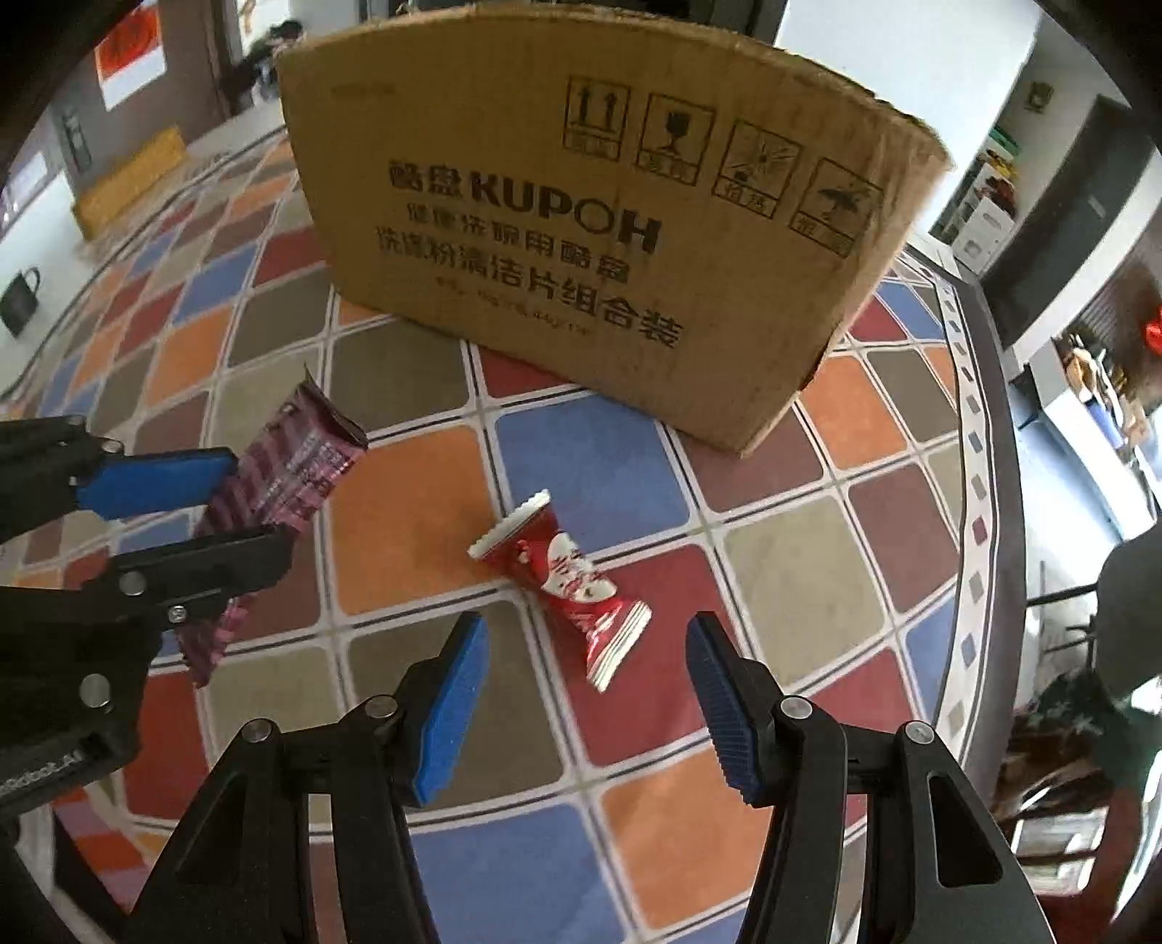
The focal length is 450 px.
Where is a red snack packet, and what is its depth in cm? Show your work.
Position in the image: (530, 549)
Opposite edges: (504, 518), (629, 650)
Span in pixels = √((629 − 504)² + (650 − 518)²) = 182 px
Actual span ≈ 6.2 cm
Depth = focal length × actual span / span in pixels = 450 × 6.2 / 182 = 15.3 cm
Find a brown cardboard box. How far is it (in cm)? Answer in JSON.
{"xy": [643, 208], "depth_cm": 10.3}
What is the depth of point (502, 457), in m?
0.177
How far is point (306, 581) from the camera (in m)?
0.148
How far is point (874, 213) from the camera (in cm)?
7.3
